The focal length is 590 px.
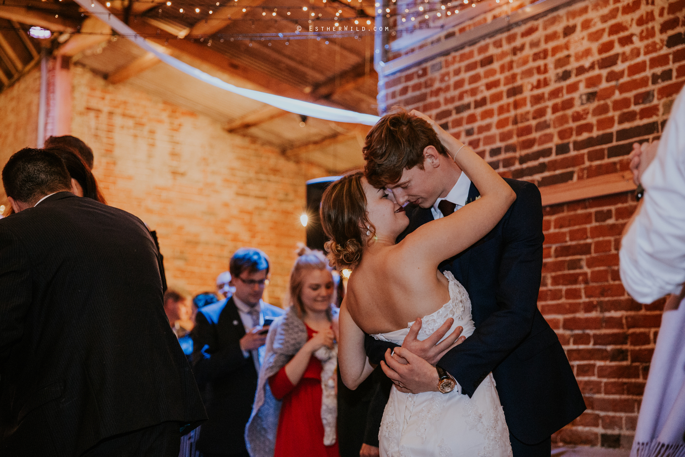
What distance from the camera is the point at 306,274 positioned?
3.53 m

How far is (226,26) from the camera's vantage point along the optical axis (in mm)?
6840

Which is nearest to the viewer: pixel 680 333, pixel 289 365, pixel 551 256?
pixel 680 333

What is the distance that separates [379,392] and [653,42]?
282 centimetres

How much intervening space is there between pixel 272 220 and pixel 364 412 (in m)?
8.15

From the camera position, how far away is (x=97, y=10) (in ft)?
15.5

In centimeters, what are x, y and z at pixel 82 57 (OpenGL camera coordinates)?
(-410, 269, -932)

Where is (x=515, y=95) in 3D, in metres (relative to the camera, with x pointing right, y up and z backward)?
(1.25, 0.96, -4.28)

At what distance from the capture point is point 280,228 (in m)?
11.1

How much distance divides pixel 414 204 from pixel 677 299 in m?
0.98

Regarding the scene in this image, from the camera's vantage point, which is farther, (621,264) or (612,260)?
(612,260)

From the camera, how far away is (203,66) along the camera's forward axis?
864 centimetres

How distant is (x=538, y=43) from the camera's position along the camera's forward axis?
4.17 m

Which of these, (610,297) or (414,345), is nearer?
(414,345)

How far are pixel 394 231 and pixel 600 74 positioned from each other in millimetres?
2538

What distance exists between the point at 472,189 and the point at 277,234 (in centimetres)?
900

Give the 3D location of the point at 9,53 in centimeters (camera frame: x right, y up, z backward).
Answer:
(-501, 263, -891)

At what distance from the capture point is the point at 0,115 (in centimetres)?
922

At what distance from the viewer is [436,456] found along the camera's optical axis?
1.76m

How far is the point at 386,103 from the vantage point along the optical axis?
16.9 ft

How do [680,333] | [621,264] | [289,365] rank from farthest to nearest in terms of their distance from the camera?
[289,365] > [680,333] > [621,264]

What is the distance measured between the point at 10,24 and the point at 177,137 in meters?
3.42

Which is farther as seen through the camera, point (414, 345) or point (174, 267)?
point (174, 267)
